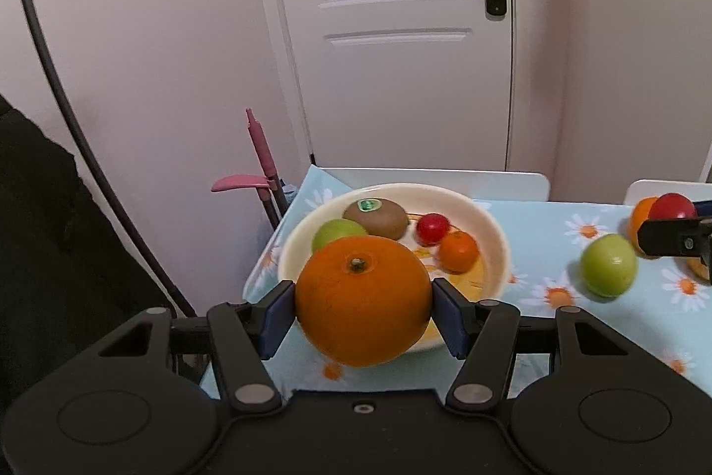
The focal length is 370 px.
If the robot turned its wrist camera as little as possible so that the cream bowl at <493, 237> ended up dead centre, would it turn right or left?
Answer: right
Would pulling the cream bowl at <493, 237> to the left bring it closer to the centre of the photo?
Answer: yes
